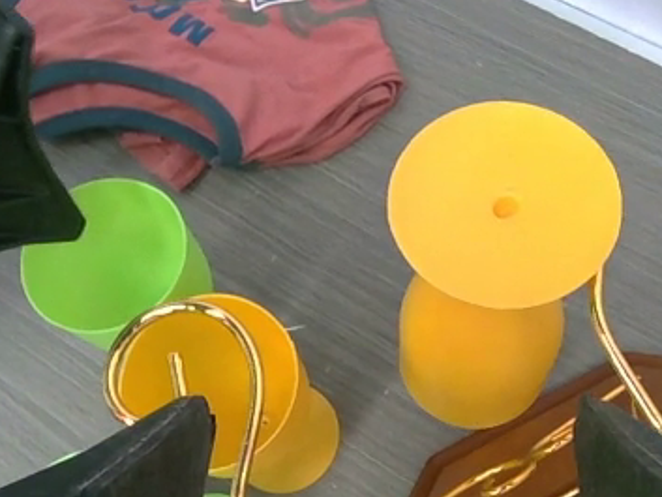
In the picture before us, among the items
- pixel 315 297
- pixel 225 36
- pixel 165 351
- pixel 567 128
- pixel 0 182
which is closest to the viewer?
pixel 567 128

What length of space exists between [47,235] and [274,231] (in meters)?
0.223

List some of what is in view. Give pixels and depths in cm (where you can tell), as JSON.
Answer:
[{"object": "red shirt", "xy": [224, 36], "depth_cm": 60.8}, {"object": "orange wine glass", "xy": [501, 203]}]

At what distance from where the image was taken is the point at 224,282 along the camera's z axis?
0.540 metres

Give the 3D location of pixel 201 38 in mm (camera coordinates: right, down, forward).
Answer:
(-99, -163, 607)

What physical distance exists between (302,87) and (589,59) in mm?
222

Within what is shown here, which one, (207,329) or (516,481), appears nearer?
(207,329)

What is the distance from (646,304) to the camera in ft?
1.584

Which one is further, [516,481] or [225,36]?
[225,36]

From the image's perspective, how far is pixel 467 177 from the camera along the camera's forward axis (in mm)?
245

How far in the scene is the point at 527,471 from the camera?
42.9 centimetres

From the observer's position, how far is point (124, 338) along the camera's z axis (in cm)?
33.9

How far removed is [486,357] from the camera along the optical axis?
0.985 feet

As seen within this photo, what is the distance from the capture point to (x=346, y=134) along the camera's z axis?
1.844ft

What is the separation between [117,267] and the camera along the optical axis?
407mm

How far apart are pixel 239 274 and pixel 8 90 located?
0.880ft

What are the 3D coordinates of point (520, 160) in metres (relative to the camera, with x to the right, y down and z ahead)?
(0.063, -0.029, 0.245)

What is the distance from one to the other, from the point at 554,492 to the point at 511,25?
36.6 centimetres
